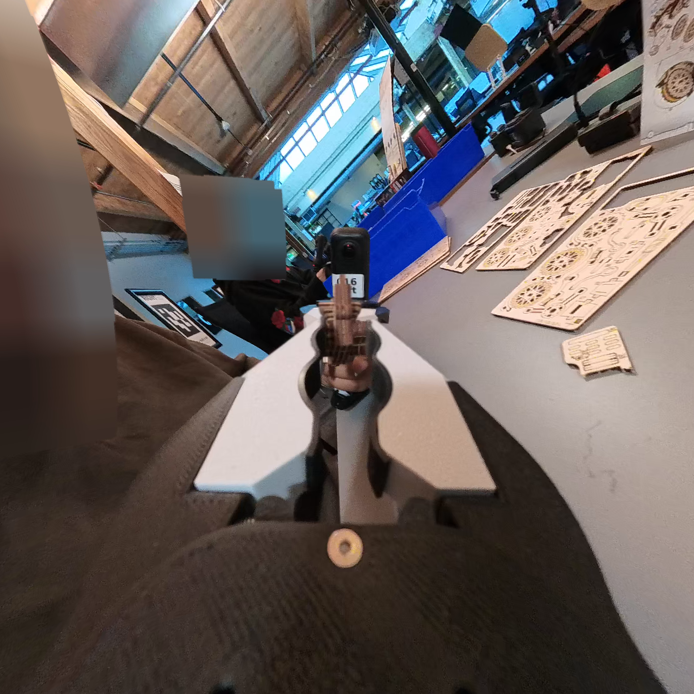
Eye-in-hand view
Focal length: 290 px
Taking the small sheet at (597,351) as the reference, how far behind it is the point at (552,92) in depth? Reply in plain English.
Roughly 219.7 centimeters.
